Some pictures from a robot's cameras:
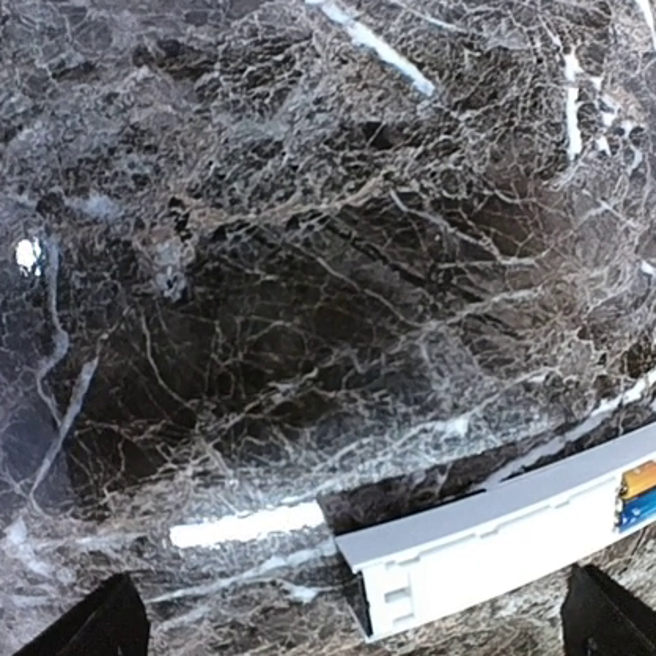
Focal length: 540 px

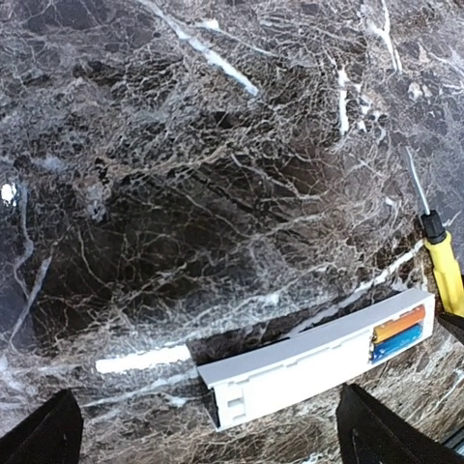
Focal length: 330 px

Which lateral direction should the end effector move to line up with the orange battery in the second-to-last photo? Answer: Right
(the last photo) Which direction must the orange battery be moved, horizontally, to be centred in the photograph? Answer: Left
